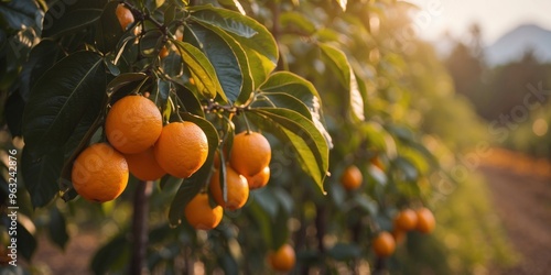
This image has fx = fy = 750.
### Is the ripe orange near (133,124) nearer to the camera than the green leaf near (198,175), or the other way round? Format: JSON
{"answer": "ripe orange"}

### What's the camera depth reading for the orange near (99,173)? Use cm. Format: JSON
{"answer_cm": 93.1}

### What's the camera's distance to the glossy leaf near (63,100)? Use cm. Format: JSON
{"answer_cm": 95.1}

